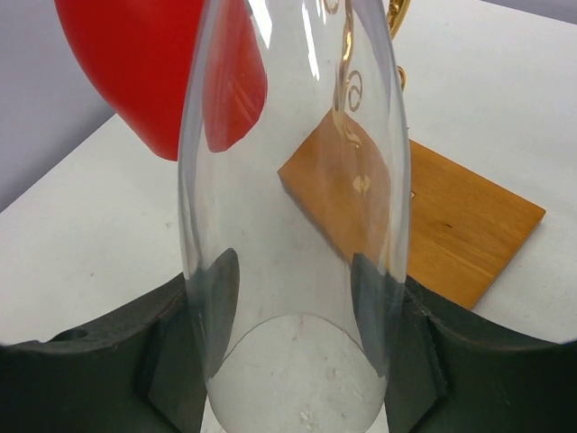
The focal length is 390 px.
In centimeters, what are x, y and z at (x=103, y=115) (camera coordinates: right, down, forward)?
(-26.8, -14.6, 57.5)

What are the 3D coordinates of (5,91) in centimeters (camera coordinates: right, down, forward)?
(-34.0, -15.1, 48.0)

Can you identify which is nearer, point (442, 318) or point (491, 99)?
point (442, 318)

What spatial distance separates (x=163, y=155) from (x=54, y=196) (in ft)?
1.24

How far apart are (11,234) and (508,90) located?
0.61 m

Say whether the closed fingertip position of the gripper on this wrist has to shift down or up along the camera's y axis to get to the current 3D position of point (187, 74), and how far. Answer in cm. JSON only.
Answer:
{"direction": "up", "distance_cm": 8.4}

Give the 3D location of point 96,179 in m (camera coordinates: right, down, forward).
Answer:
(-0.247, -0.048, 0.511)

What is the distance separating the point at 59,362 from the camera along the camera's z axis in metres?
0.05

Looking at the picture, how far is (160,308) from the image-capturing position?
93mm

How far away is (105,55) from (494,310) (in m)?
0.31

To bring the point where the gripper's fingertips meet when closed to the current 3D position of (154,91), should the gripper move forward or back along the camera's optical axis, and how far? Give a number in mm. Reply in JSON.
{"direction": "forward", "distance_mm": 36}

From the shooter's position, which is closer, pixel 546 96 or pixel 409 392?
pixel 409 392

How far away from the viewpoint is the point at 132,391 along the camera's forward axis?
0.244 ft

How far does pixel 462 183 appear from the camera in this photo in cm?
33.8

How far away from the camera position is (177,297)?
10.2cm

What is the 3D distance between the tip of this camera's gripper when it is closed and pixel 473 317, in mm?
73

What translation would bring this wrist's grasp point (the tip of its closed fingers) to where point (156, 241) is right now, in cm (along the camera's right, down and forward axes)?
(-14.6, 0.9, 28.1)

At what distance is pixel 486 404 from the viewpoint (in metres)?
0.06

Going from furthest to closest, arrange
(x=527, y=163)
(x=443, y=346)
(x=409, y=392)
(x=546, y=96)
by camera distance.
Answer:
(x=546, y=96) > (x=527, y=163) > (x=409, y=392) > (x=443, y=346)

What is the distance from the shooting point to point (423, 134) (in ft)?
1.31

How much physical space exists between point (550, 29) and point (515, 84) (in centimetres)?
9.2

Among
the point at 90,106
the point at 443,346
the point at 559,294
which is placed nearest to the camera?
the point at 443,346

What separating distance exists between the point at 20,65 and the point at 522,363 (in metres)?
0.59

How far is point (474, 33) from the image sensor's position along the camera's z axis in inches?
17.67

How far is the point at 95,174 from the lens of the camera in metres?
0.52

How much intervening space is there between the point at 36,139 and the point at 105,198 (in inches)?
5.70

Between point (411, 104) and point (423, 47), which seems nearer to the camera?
point (411, 104)
